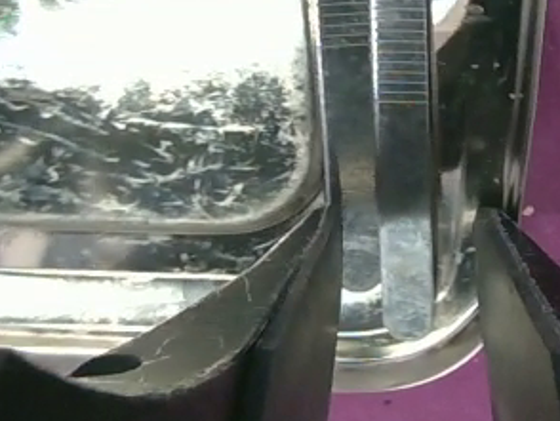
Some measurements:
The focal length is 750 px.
Q1. Find the distance between the spot at column 105, row 326 and the spot at column 200, row 29. I need it in m. Roughly is fine.
A1. 0.08

Q2. What is the direct line distance between the spot at column 60, row 227 and the spot at column 305, row 402 (m)? Roughly is fine.
A2. 0.09

Q3. How far is it from the spot at column 90, row 366 over to the spot at column 461, row 360 (m)? Roughly is fine.
A3. 0.10

Q4. delta depth the spot at column 105, row 326 vs the spot at column 200, row 29 (m)? Roughly is fine.
A4. 0.05

Q5. Which one is deeper in the image, the spot at column 60, row 227 or the spot at column 90, row 366?
A5. spot at column 60, row 227

Q6. What's the distance to the spot at column 10, row 71 from the camera position (m)? Roughly is fine.
A6. 0.15

Q7. What's the depth of the spot at column 461, row 360 in this frame (m)? Roughly is fine.
A7. 0.16

Q8. How far does the camera sit from the spot at column 305, row 402 (m)? Roughly is fine.
A8. 0.10

